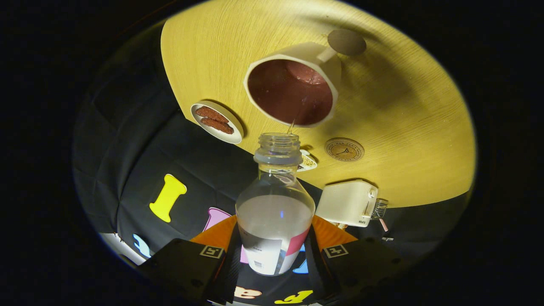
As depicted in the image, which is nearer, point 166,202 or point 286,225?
point 286,225

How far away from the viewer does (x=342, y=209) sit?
338 mm

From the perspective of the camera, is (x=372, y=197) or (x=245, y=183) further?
(x=245, y=183)

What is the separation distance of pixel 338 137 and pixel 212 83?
0.31m

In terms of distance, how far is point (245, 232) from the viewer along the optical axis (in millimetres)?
91

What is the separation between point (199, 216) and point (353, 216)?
65.8 cm

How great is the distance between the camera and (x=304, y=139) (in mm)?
330

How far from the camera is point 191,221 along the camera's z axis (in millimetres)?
543

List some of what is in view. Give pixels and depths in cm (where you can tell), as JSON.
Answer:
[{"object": "pale wood table", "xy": [408, 127]}, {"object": "toaster", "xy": [346, 203], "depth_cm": 34.0}, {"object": "cup", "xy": [293, 87], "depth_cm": 15.9}, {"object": "coaster", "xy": [344, 149], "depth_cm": 29.0}, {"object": "bottle", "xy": [275, 213], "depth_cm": 8.6}]

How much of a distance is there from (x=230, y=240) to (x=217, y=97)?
0.34 meters

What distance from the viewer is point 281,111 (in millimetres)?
138

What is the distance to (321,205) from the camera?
1.501 feet

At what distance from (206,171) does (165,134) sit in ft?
1.42

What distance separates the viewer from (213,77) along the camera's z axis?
0.23m

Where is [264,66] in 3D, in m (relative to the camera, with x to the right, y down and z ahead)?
(-0.011, -0.101, 0.104)

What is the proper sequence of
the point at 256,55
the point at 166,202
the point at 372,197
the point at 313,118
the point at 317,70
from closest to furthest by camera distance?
the point at 317,70
the point at 313,118
the point at 256,55
the point at 372,197
the point at 166,202

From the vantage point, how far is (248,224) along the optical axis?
3.47 inches

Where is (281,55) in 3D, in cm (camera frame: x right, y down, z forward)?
(0.4, -8.6, 7.3)
